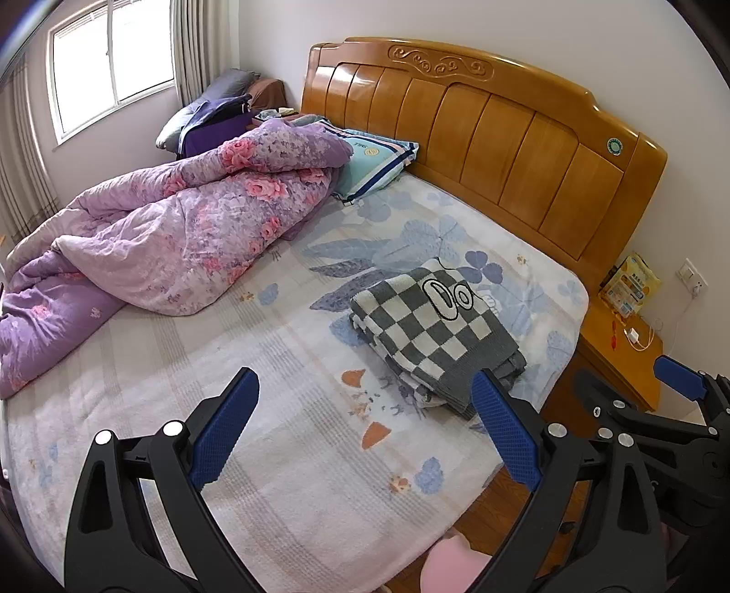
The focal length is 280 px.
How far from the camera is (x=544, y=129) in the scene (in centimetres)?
64.5

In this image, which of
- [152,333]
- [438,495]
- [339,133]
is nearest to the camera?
[438,495]

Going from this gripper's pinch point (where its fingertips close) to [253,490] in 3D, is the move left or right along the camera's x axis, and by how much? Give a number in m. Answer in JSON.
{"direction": "left", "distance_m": 0.207}

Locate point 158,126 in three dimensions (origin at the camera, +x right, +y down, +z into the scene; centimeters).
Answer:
(-199.3, -165.0, 176.2)

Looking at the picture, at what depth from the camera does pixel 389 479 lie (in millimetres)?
445

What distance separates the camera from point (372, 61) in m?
0.959

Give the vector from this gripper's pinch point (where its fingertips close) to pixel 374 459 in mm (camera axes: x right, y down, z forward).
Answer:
(17, 271, 338)

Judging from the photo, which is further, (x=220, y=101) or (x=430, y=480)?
(x=220, y=101)

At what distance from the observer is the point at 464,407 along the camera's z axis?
472 mm

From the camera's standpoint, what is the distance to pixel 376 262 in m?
0.793

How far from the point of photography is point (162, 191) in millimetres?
741

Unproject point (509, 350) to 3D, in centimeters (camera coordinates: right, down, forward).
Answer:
(33.0, 12.0, 57.5)

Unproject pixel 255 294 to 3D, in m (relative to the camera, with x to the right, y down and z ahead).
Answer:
(-0.288, -0.008, 0.698)

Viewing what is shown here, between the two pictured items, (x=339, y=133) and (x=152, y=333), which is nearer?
(x=152, y=333)

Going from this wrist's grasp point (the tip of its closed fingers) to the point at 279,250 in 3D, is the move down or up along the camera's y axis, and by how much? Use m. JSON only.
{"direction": "up", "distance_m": 0.176}

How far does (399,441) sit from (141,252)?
31.64 inches

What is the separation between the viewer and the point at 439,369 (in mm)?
524

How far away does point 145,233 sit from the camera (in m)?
0.610

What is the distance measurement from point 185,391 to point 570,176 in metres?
1.212

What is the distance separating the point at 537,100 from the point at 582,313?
0.700 meters

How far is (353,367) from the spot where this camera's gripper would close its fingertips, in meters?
0.471

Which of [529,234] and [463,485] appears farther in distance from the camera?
[529,234]

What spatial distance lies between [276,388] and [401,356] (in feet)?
0.884

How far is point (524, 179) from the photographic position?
767 millimetres

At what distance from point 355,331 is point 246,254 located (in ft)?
1.166

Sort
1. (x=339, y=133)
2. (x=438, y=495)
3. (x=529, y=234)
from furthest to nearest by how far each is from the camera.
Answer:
(x=339, y=133) → (x=529, y=234) → (x=438, y=495)

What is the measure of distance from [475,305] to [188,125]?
6.875 ft
